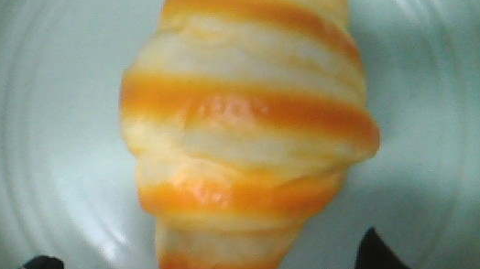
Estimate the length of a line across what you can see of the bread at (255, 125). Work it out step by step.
Real size ≈ 7.1 cm
Edge pixels: (136, 155), (364, 99)
Size in pixels = √((364 − 136)² + (155 − 99)²) = 235 px
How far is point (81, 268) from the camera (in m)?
0.165
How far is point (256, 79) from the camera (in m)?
0.120
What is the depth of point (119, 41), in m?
0.173
